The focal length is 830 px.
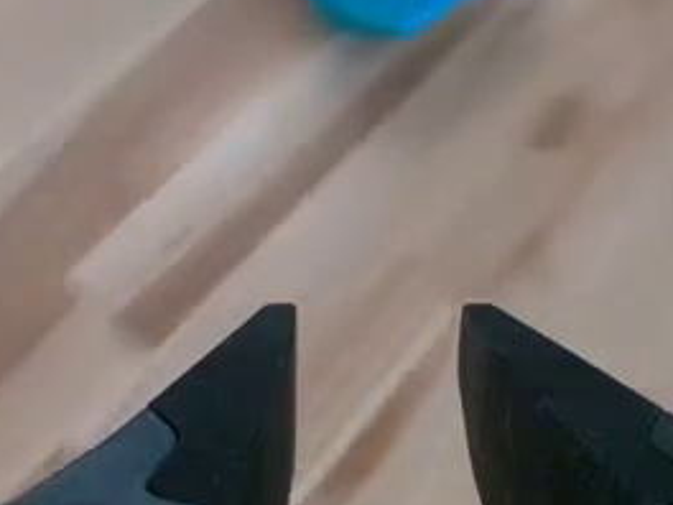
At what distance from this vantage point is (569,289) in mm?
415

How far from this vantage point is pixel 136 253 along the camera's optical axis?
1.036ft

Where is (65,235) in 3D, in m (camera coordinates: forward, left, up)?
(0.303, 0.101, 0.006)

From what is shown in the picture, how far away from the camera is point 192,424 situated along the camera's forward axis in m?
0.07

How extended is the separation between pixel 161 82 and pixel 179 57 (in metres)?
0.01

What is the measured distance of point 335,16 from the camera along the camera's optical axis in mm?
357

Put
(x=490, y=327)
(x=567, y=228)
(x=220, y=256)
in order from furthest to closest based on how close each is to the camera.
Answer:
1. (x=567, y=228)
2. (x=220, y=256)
3. (x=490, y=327)

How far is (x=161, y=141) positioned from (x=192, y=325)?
0.07 meters

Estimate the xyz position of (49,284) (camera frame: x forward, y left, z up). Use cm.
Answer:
(30.0, 10.5, -1.1)

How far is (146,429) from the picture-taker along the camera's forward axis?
0.230ft

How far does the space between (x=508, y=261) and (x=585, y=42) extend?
12.8cm

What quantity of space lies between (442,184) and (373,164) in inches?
1.47

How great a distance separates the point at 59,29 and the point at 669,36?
33.1 cm

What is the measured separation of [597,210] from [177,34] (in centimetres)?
23.1

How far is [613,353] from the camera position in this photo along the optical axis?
1.393 ft

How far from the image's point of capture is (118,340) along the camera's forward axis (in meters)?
0.31

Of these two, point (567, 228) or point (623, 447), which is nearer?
point (623, 447)

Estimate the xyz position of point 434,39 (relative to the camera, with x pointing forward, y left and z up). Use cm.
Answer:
(38.5, -4.6, 10.0)

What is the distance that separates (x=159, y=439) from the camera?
68mm

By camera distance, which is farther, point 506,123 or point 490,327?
point 506,123

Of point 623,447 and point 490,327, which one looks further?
point 490,327

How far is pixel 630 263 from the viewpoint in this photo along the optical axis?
43.4 cm

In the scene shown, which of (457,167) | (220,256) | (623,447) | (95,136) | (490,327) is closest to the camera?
(623,447)
